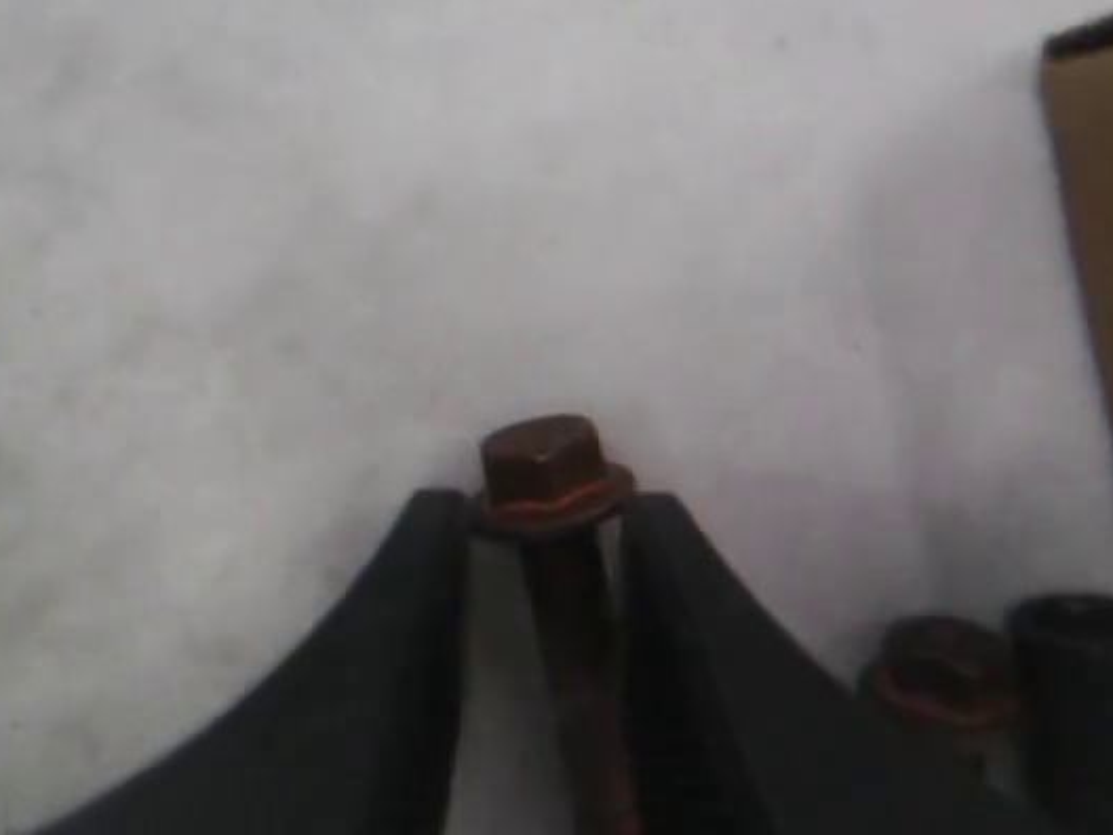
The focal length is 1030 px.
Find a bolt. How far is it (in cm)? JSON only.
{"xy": [555, 488], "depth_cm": 11.3}
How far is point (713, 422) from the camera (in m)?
0.137
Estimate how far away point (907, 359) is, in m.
0.140
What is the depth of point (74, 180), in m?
0.126
